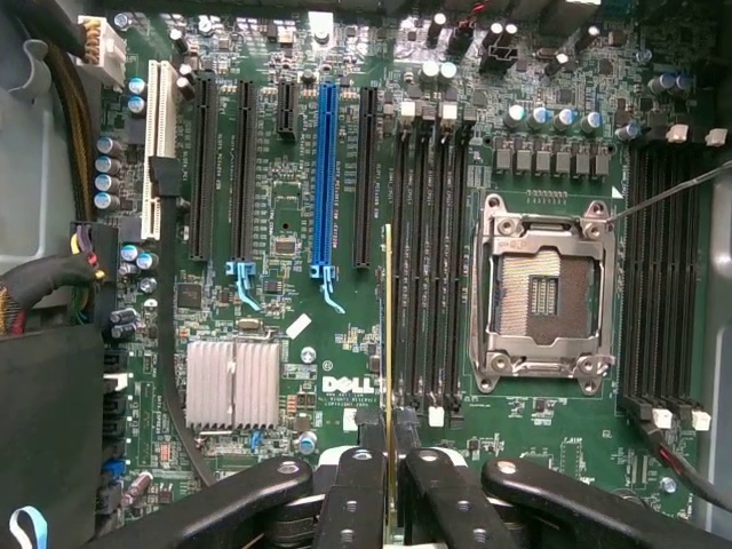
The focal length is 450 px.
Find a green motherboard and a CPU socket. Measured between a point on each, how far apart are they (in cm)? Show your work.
Green motherboard: pixel (430, 177), depth ≈ 23.4 cm
CPU socket: pixel (542, 275), depth ≈ 23.5 cm
Difference across the image ≈ 7.8 cm
Depth difference = 23.5 - 23.4 = 0.1 cm
Straight-line distance = √(difference across the image² + depth difference²) = √(7.8² + 0.1²) = 7.8 cm
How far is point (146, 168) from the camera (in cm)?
21.2
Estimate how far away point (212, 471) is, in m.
0.23
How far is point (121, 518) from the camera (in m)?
0.23
